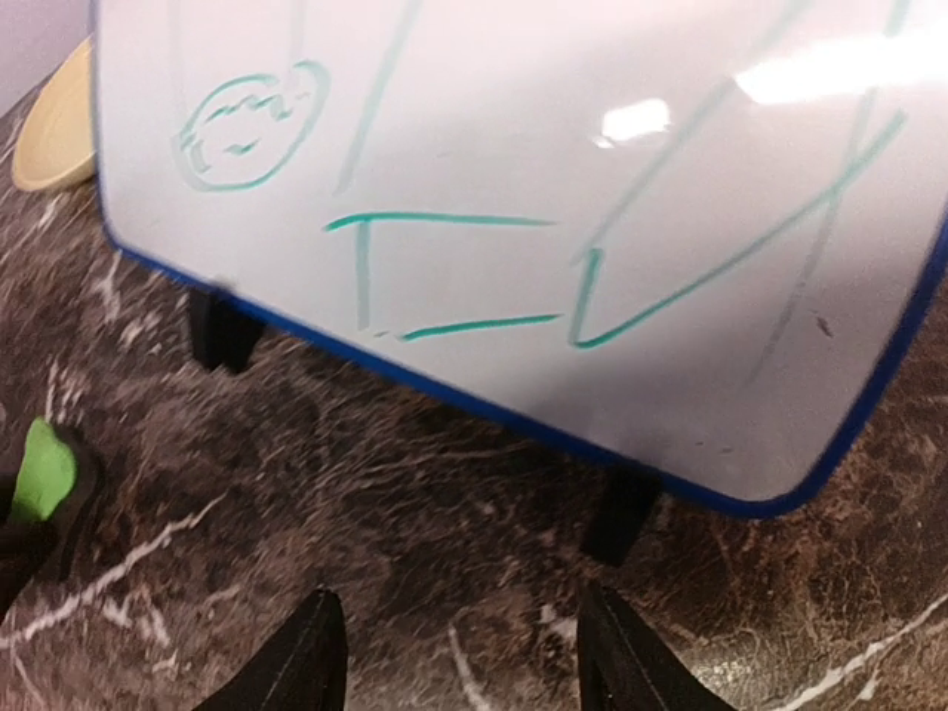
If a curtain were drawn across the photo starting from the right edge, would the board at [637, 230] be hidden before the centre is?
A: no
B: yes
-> B
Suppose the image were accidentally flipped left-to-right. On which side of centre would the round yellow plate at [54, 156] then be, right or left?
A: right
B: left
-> A
